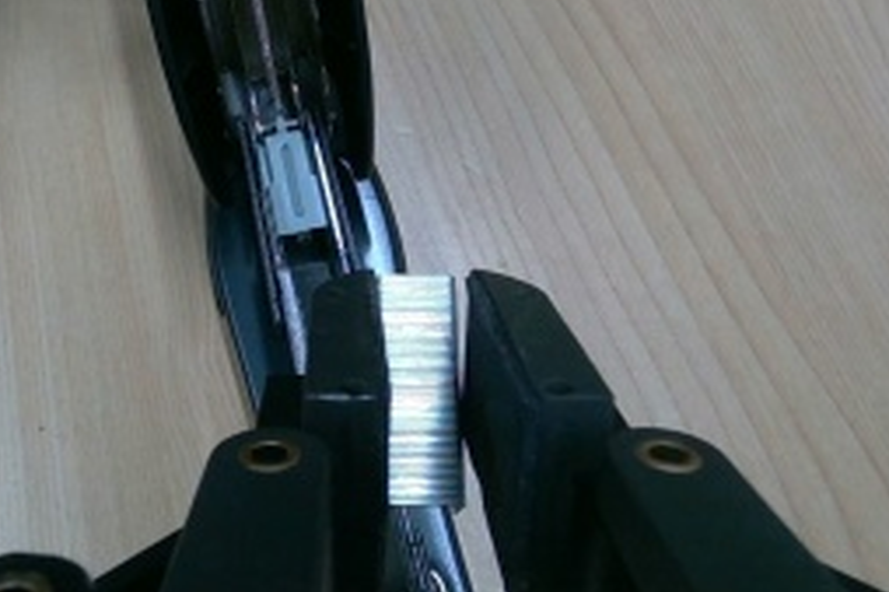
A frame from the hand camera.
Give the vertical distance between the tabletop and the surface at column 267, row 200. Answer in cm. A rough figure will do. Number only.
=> 4
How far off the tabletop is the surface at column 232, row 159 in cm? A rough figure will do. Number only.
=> 3
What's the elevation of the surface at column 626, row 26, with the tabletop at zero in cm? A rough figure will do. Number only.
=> 0
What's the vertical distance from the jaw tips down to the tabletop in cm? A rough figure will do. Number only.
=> 9
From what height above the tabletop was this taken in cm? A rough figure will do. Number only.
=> 20
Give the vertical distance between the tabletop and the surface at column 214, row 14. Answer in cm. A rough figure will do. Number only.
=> 6
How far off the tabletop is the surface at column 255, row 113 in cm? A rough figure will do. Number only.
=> 4
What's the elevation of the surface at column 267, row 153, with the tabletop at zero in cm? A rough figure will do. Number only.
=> 4
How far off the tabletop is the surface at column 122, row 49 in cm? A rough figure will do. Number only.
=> 0
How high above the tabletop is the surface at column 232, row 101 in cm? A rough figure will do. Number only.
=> 4
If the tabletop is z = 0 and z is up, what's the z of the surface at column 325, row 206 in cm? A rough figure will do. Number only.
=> 4
